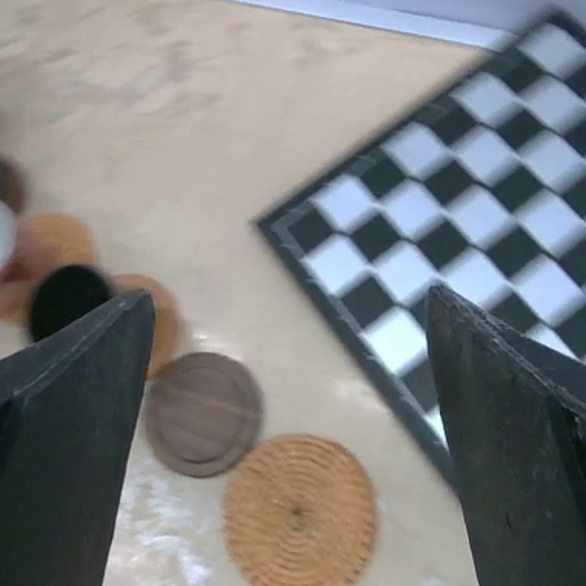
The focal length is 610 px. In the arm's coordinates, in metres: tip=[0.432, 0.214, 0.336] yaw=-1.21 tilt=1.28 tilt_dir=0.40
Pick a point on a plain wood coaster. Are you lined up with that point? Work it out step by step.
Plain wood coaster: pixel (299, 496)
Spot straight below the gripper: (351, 421)
Offset right in the image ≈ -0.037 m
Offset up in the image ≈ -0.049 m
Image right, in the arm's axes = (cos(yaw), sin(yaw)) = (cos(-1.21), sin(-1.21)) = (0.353, -0.936)
Image up, in the arm's axes = (-sin(yaw), cos(yaw)) = (0.936, 0.353)
Move = offset right · image right + offset up · image up = -0.037 · (0.353, -0.936) + (-0.049) · (0.936, 0.353) = (-0.059, 0.017) m
New position = tip + move = (0.432, 0.214) + (-0.059, 0.017) = (0.373, 0.231) m
Distance to move = √((-0.059)² + 0.017²) = 0.061 m
Lined up (within 0.02 m)? 0.061 ≥ 0.02, so no
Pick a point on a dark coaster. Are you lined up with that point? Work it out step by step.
Dark coaster: pixel (203, 411)
Spot straight below the gripper: (351, 421)
Offset right in the image ≈ -0.107 m
Offset up in the image ≈ 0.008 m
Image right, in the arm's axes = (cos(yaw), sin(yaw)) = (cos(-1.21), sin(-1.21)) = (0.353, -0.936)
Image up, in the arm's axes = (-sin(yaw), cos(yaw)) = (0.936, 0.353)
Move = offset right · image right + offset up · image up = -0.107 · (0.353, -0.936) + 0.008 · (0.936, 0.353) = (-0.030, 0.103) m
New position = tip + move = (0.432, 0.214) + (-0.030, 0.103) = (0.402, 0.317) m
Distance to move = √((-0.030)² + 0.103²) = 0.107 m
Lined up (within 0.02 m)? 0.107 ≥ 0.02, so no
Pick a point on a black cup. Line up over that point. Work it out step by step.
Black cup: pixel (69, 293)
Spot straight below the gripper: (351, 421)
Offset right in the image ≈ -0.190 m
Offset up in the image ≈ 0.082 m
Image right, in the arm's axes = (cos(yaw), sin(yaw)) = (cos(-1.21), sin(-1.21)) = (0.353, -0.936)
Image up, in the arm's axes = (-sin(yaw), cos(yaw)) = (0.936, 0.353)
Move = offset right · image right + offset up · image up = -0.190 · (0.353, -0.936) + 0.082 · (0.936, 0.353) = (0.010, 0.207) m
New position = tip + move = (0.432, 0.214) + (0.010, 0.207) = (0.442, 0.421) m
Distance to move = √(0.010² + 0.207²) = 0.207 m
Lined up already (within 0.02 m)? 0.207 ≥ 0.02, so no
